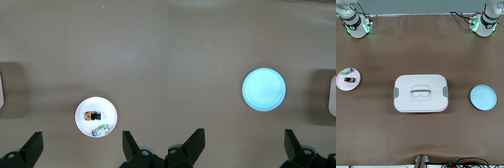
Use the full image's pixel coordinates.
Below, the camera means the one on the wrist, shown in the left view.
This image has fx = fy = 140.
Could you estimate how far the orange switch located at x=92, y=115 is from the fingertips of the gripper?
Distance from the claw tips to the orange switch located at x=92, y=115 is estimated at 42.4 centimeters.
